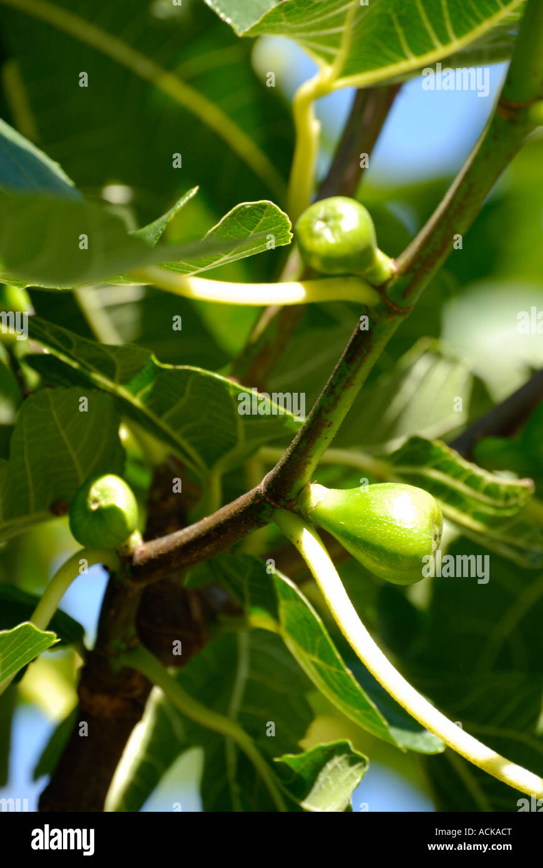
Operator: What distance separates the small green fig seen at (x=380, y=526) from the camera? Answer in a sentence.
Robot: It's about 13.7 inches away.
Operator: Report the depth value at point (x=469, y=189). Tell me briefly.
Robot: Close to 13.8 inches.
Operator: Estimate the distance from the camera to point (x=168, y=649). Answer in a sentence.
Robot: It's 20.1 inches away.
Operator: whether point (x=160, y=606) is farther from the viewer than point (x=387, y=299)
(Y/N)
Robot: Y
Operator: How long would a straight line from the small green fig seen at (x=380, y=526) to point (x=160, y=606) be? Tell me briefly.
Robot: Somewhere around 7.0 inches.
